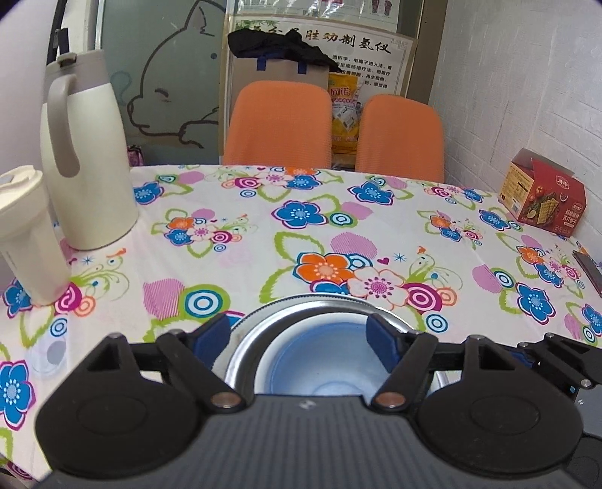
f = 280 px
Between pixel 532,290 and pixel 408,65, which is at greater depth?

pixel 408,65

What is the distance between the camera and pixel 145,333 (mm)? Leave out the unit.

230

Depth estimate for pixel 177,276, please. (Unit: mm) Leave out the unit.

297

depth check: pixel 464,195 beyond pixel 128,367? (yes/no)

yes

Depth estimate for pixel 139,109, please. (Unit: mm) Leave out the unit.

1228

